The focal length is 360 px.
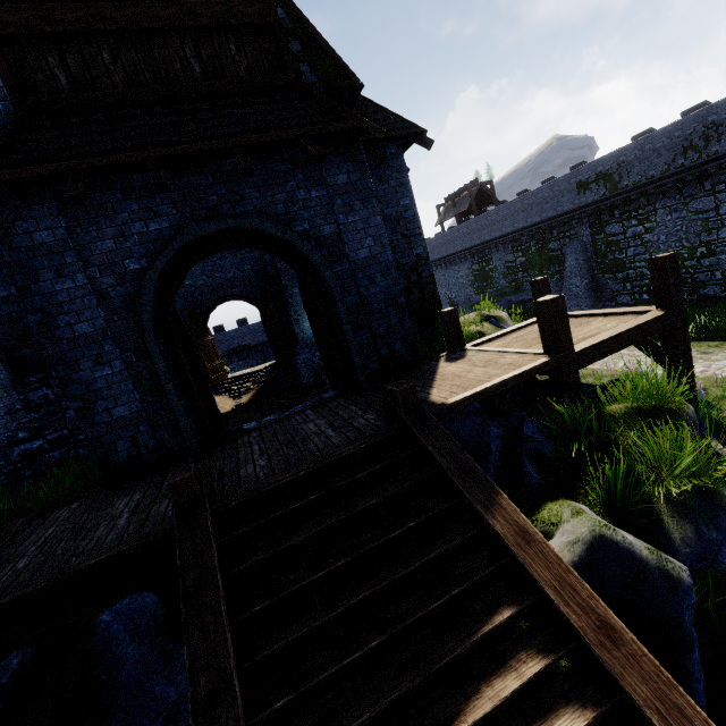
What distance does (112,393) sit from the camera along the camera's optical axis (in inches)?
242

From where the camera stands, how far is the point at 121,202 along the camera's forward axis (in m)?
6.04

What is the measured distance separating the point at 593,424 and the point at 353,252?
5.19 m

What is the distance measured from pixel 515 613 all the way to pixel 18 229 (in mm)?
8245

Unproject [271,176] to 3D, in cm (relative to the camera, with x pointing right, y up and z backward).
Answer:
(-171, 350, -682)

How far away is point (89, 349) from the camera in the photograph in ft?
19.6

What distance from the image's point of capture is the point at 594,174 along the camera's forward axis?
24.6m

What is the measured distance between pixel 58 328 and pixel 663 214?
29.8 meters

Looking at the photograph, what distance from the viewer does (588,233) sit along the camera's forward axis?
26.8m

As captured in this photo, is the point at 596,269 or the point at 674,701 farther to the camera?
the point at 596,269

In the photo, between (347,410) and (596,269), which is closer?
(347,410)

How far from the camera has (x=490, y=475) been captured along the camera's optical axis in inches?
210

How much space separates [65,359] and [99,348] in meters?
0.50

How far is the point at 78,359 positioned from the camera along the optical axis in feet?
19.5

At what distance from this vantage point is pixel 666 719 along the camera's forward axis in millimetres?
2576

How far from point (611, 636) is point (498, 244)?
1445 inches

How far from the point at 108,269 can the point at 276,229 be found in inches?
113

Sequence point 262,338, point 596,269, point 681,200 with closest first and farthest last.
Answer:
point 681,200 < point 596,269 < point 262,338

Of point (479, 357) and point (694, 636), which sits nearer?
point (694, 636)

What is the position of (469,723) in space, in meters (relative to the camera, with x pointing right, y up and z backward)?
(0.80, -2.72, -2.74)

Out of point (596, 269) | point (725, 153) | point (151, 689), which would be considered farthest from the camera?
point (596, 269)

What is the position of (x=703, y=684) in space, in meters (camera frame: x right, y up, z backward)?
(2.87, -2.71, -3.06)

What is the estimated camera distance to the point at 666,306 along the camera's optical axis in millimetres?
7086
